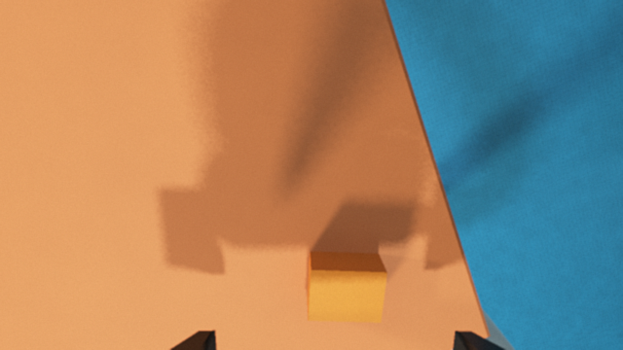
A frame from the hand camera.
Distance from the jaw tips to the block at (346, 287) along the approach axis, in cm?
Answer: roughly 1.8 centimetres
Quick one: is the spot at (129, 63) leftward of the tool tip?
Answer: yes
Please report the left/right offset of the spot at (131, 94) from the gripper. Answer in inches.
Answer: left by 3.2 inches
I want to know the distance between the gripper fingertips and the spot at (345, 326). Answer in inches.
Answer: roughly 1.7 inches
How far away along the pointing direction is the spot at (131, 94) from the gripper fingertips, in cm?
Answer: roughly 3.0 centimetres
